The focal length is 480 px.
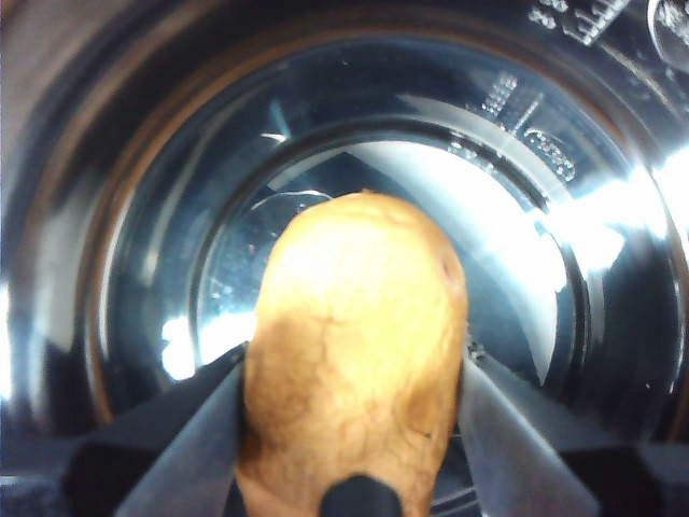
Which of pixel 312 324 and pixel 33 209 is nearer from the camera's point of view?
pixel 312 324

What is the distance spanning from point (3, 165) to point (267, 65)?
0.078 meters

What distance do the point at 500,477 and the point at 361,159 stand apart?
117 millimetres

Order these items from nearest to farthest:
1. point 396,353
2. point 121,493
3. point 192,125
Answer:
point 121,493
point 396,353
point 192,125

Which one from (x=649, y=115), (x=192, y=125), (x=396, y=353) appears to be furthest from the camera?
(x=192, y=125)

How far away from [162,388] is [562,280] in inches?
5.35

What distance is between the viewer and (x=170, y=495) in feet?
0.284

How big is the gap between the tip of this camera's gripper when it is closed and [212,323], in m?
0.070

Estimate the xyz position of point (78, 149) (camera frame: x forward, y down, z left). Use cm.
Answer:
(13.5, -3.0, 7.6)

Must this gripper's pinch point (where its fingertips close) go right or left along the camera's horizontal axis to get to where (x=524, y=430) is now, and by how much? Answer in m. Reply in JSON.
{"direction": "right", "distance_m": 0.034}

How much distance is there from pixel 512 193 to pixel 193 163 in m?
0.113

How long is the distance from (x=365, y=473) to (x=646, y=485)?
53mm

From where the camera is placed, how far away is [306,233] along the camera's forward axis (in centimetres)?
11.7

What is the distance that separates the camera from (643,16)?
0.111 metres

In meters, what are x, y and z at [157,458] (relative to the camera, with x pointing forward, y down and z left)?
(0.085, 0.035, 0.034)

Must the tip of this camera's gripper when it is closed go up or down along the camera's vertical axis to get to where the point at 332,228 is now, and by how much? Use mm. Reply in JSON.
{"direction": "up", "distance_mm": 33}

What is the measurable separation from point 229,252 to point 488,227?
3.79 inches

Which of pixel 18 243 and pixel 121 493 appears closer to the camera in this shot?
pixel 121 493

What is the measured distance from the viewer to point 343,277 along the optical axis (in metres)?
0.112

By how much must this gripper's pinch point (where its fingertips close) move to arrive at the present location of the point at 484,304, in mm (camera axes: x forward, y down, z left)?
(46, -8, -49)

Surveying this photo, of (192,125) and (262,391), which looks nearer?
(262,391)

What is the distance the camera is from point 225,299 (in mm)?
181

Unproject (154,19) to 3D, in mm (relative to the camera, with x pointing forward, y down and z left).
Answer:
(124, -60, 50)

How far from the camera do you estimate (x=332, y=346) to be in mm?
109

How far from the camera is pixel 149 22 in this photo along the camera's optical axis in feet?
0.405

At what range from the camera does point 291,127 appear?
6.78 inches

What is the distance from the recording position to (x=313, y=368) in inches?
4.31
